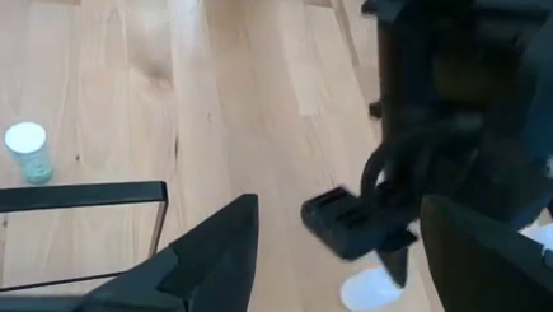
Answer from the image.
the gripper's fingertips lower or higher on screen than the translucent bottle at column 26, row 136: lower
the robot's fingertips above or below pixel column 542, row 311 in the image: above
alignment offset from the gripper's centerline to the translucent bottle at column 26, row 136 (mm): left: 212; down: 42
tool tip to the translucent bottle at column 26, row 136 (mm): 291
